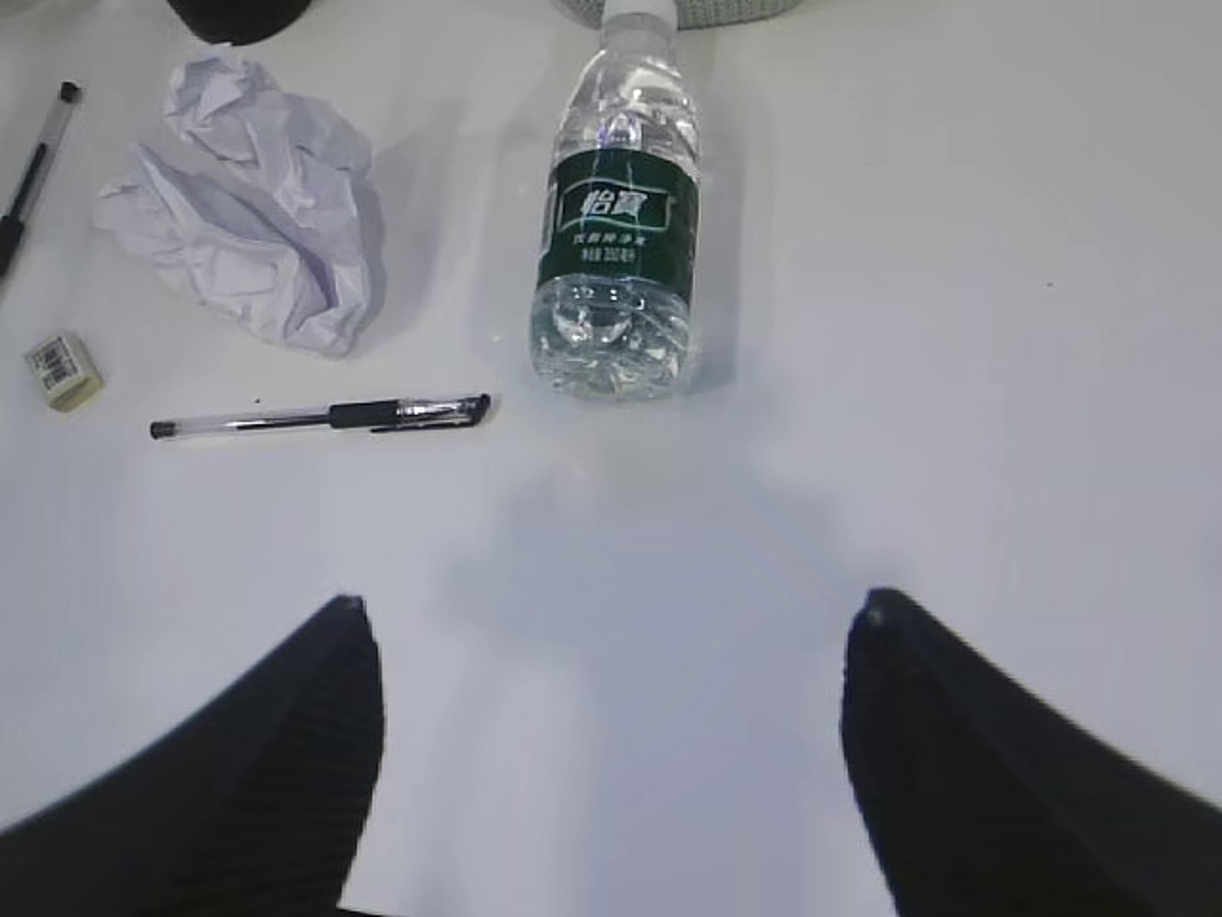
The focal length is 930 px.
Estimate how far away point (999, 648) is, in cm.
31.9
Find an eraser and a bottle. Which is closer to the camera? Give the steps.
Eraser: pixel (62, 369), depth: about 42.5 cm
Bottle: pixel (615, 230), depth: about 34.0 cm
Compare the depths: 34.0 < 42.5
Answer: bottle
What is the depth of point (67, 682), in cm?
38.4
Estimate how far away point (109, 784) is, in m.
0.078
